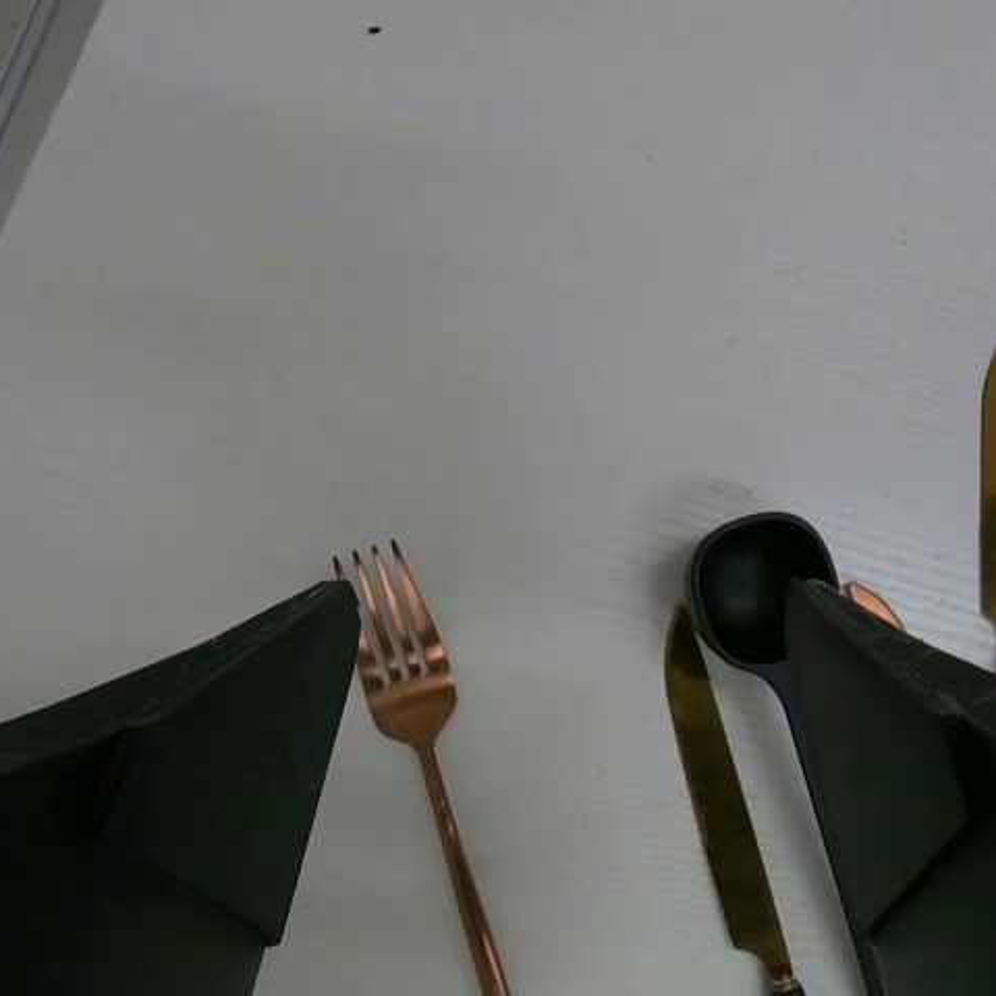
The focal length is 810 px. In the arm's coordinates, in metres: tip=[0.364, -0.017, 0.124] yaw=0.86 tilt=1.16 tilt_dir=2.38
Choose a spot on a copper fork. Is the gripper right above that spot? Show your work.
Copper fork: pixel (420, 698)
Where the gripper would land: (540, 653)
Offset right in the image ≈ -0.037 m
Offset up in the image ≈ -0.014 m
Image right, in the arm's axes = (cos(yaw), sin(yaw)) = (cos(0.86), sin(0.86)) = (0.652, 0.758)
Image up, in the arm's axes = (-sin(yaw), cos(yaw)) = (-0.758, 0.652)
Move = offset right × image right + offset up × image up = -0.037 × (0.652, 0.758) + (-0.014) × (-0.758, 0.652) = (-0.014, -0.037) m
Goal = tip + move = (0.364, -0.017) + (-0.014, -0.037) = (0.350, -0.054) m
Distance to move = √((-0.014)² + (-0.037)²) = 0.040 m
Lined up (within 0.02 m)? 0.040 ≥ 0.02, so no
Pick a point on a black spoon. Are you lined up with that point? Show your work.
Black spoon: pixel (758, 582)
Where the gripper would land: (540, 653)
Offset right in the image ≈ 0.066 m
Offset up in the image ≈ 0.020 m
Image right, in the arm's axes = (cos(yaw), sin(yaw)) = (cos(0.86), sin(0.86)) = (0.652, 0.758)
Image up, in the arm's axes = (-sin(yaw), cos(yaw)) = (-0.758, 0.652)
Move = offset right × image right + offset up × image up = 0.066 × (0.652, 0.758) + 0.020 × (-0.758, 0.652) = (0.028, 0.063) m
Goal = tip + move = (0.364, -0.017) + (0.028, 0.063) = (0.392, 0.046) m
Distance to move = √(0.028² + 0.063²) = 0.069 m
Lined up (within 0.02 m)? 0.069 ≥ 0.02, so no
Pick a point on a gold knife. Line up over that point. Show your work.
Gold knife: pixel (727, 799)
Where the gripper would land: (540, 653)
Offset right in the image ≈ 0.058 m
Offset up in the image ≈ -0.045 m
Image right, in the arm's axes = (cos(yaw), sin(yaw)) = (cos(0.86), sin(0.86)) = (0.652, 0.758)
Image up, in the arm's axes = (-sin(yaw), cos(yaw)) = (-0.758, 0.652)
Move = offset right × image right + offset up × image up = 0.058 × (0.652, 0.758) + (-0.045) × (-0.758, 0.652) = (0.072, 0.015) m
Goal = tip + move = (0.364, -0.017) + (0.072, 0.015) = (0.436, -0.002) m
Distance to move = √(0.072² + 0.015²) = 0.074 m
Already lined up (within 0.02 m)? 0.074 ≥ 0.02, so no
